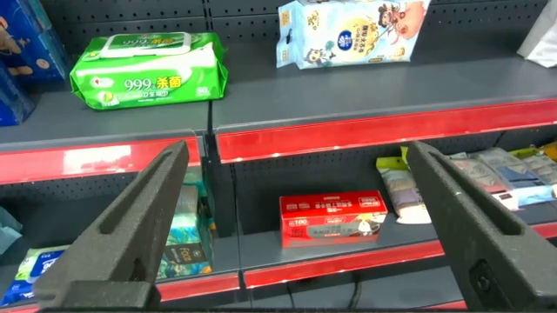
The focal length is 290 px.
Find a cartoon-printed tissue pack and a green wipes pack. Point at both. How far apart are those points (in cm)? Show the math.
Cartoon-printed tissue pack: at (339, 33), depth ≈ 45.9 cm
Green wipes pack: at (137, 69), depth ≈ 38.2 cm
Difference in the image plane ≈ 29.9 cm
Depth difference = 45.9 - 38.2 = 7.7 cm
Straight-line distance = sqrt(difference in the image plane^2 + depth difference^2) = sqrt(29.9^2 + 7.7^2) = 30.9 cm
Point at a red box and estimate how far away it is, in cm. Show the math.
Pixel: (339, 217)
Opposite edges: (281, 222), (385, 215)
Size in the image = sqrt((385 - 281)^2 + (222 - 215)^2) = 104 px
Physical size ≈ 23.5 cm
Depth = focal length * physical size / size in the image = 290 * 23.5 / 104 = 65.5 cm
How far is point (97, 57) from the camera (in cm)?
37.8
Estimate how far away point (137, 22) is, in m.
0.551
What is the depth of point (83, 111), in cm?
41.1
